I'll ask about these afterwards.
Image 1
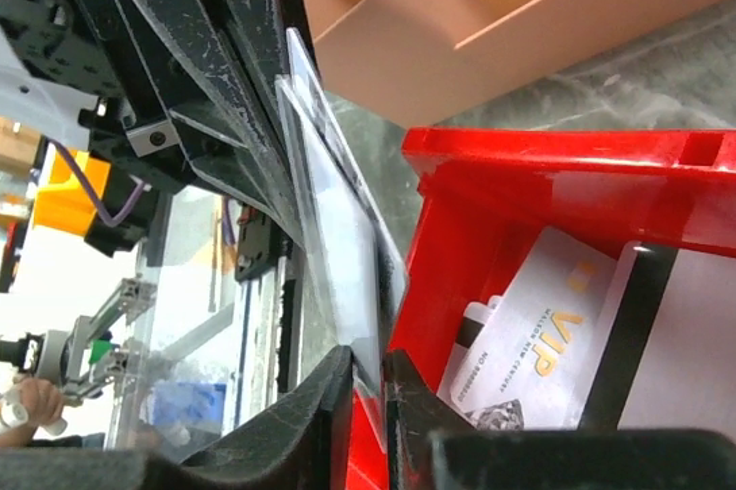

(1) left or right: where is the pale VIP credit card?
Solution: right
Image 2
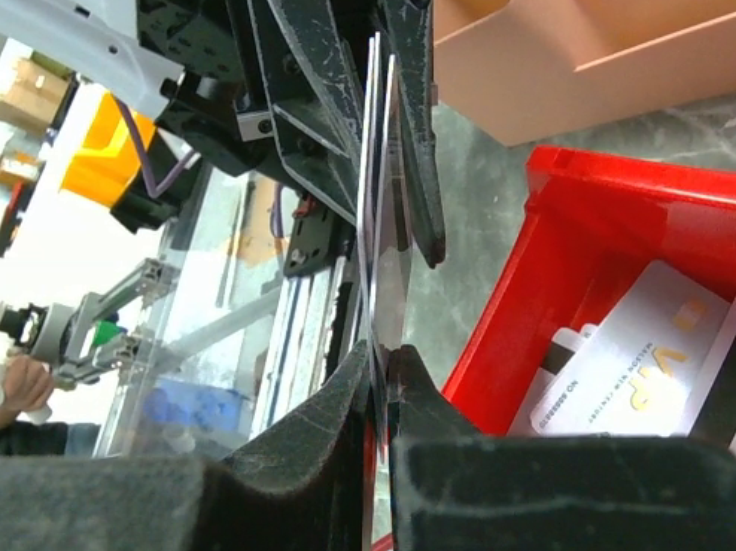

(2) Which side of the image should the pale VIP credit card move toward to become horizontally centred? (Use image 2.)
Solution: left
